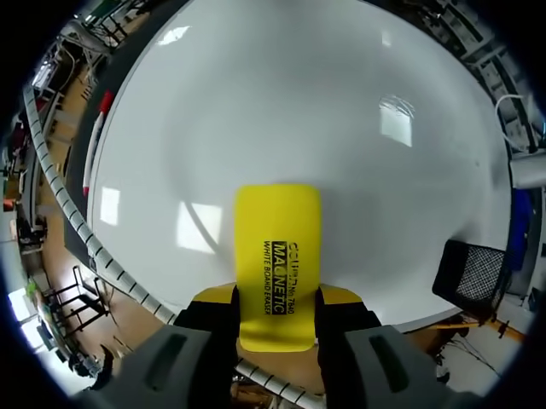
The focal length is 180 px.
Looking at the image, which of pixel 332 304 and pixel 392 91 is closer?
pixel 332 304

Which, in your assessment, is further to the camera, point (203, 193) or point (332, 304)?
point (203, 193)

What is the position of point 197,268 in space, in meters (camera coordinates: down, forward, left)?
(0.054, 0.144, 0.072)

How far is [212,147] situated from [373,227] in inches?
6.24

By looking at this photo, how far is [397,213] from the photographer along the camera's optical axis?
5.67 inches

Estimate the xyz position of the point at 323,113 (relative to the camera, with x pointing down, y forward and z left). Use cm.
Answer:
(-8.6, 14.2, -4.2)

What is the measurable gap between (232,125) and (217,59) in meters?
0.10

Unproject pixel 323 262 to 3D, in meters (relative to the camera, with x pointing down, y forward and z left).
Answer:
(0.046, 0.144, -0.039)

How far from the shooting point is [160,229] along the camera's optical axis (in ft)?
0.47

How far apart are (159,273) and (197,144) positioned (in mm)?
131

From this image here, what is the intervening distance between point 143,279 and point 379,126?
0.954ft

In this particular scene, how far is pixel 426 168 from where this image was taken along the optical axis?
14.3 centimetres

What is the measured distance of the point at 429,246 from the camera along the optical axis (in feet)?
0.48

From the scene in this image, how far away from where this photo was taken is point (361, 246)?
0.14m

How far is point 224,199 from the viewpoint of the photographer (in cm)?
14.3

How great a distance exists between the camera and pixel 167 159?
0.14 m

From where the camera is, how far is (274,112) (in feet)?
0.47

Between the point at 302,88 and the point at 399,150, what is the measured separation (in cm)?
11.3

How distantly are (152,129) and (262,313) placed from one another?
194mm

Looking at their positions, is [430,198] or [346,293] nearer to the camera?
[346,293]

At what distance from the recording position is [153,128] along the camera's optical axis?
0.14m
